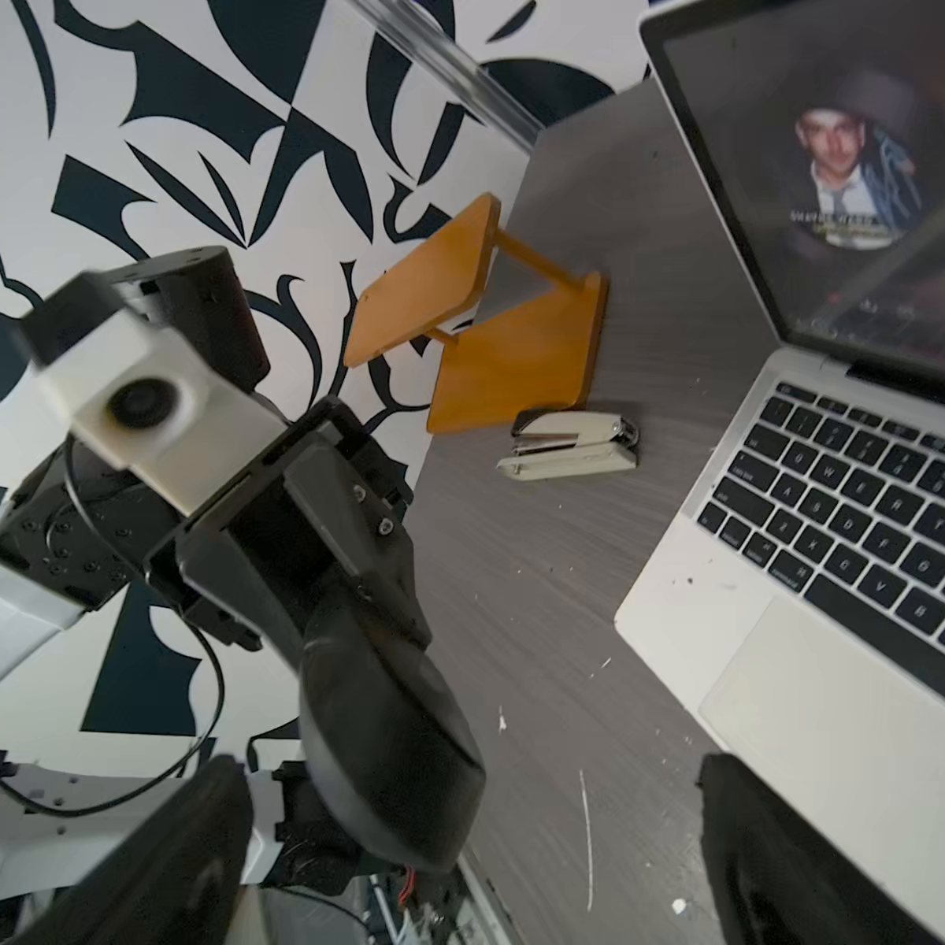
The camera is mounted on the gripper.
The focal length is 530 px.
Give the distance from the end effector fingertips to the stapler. About 15.3 inches from the stapler.
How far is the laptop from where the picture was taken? Roughly 9.9 inches.
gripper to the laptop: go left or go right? The laptop? right.
